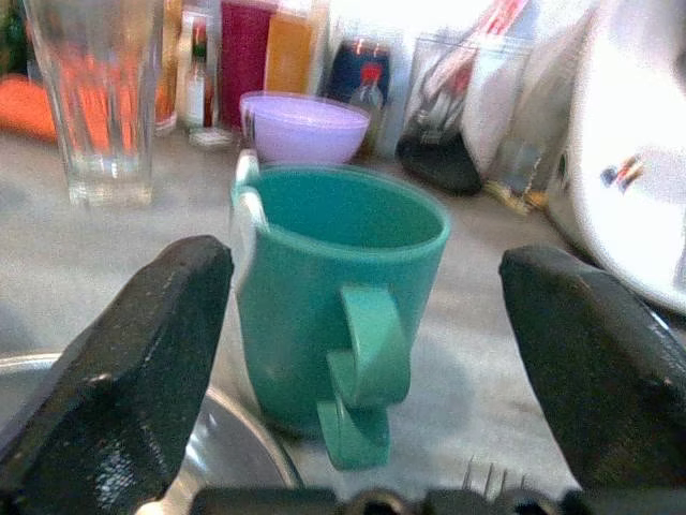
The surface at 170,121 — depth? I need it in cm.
53.7 cm.

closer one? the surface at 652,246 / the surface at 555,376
The surface at 555,376.

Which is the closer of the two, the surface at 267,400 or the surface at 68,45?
The surface at 267,400.

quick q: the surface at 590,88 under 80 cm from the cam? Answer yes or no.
Yes.

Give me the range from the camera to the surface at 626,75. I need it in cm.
33.4 cm.

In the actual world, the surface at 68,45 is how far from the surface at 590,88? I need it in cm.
37.6 cm.

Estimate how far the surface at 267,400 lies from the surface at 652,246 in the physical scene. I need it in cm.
27.9 cm.

